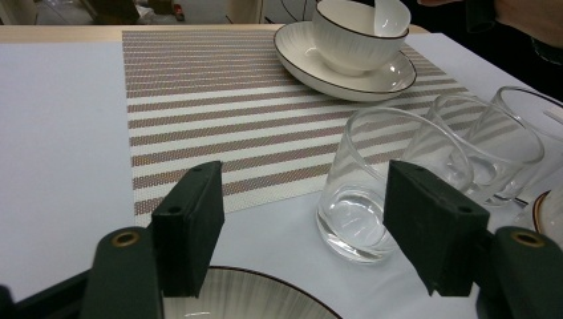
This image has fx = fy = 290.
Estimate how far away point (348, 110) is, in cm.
32.9
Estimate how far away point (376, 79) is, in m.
0.38
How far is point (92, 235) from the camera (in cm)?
18.1
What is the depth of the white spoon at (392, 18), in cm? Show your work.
True size ≈ 4.3 cm
Opposite edges: (375, 18), (409, 18)
Apparent size = 409 − 375 = 34 px
Distance = focal length × true size / apparent size = 290 × 4.3 / 34 = 36.7 cm
